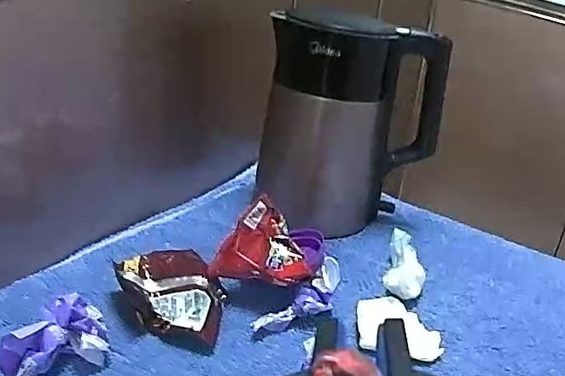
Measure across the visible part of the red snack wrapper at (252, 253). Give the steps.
True size ≈ 7.5 cm
Opposite edges: (216, 274), (288, 234)
Size in the image = √((288 − 216)² + (274 − 234)²) = 82 px
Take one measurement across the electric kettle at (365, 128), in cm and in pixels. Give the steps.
True size ≈ 19.8 cm
Opposite edges: (266, 115), (437, 139)
Size in the image = √((437 − 266)² + (139 − 115)²) = 173 px
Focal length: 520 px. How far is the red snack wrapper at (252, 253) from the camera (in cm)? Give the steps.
Depth = focal length × true size / size in the image = 520 × 7.5 / 82 = 47.6 cm
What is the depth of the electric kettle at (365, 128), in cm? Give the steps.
Depth = focal length × true size / size in the image = 520 × 19.8 / 173 = 59.5 cm
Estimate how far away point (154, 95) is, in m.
0.527
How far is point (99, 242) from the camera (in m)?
0.517
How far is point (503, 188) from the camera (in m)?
1.285
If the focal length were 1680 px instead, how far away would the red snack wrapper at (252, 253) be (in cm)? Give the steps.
Depth = focal length × true size / size in the image = 1680 × 7.5 / 82 = 153.7 cm
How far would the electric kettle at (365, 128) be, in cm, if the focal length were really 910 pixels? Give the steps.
Depth = focal length × true size / size in the image = 910 × 19.8 / 173 = 104.2 cm
